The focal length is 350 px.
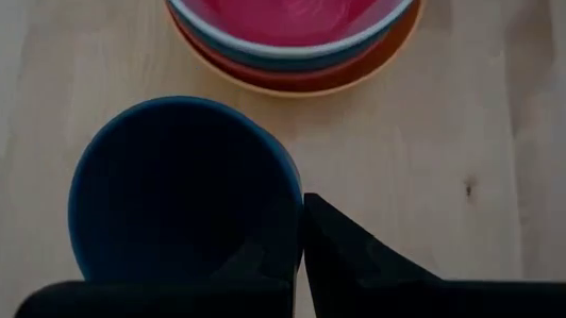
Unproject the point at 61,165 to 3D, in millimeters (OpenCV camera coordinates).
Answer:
(-162, 5, 242)

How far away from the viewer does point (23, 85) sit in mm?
247

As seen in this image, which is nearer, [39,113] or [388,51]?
[388,51]

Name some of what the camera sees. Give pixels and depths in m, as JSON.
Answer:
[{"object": "dark-blue cup", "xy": [182, 195], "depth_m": 0.142}]

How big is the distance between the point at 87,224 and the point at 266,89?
0.418 feet

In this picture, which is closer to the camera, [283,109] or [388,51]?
[388,51]

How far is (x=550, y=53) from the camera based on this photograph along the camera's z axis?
0.292 metres

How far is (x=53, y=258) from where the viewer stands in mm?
232

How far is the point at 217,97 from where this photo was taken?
0.260m

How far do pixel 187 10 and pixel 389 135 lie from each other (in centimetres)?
17.5

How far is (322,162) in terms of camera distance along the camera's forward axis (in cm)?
26.1

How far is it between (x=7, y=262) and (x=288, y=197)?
0.238 metres

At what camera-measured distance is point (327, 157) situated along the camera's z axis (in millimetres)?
262

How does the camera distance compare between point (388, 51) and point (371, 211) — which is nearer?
point (388, 51)

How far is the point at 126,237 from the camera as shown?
0.123 metres

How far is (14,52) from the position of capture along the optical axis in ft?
0.820

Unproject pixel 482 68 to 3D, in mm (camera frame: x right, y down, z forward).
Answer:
(161, -73, 284)

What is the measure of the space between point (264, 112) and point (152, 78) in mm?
90
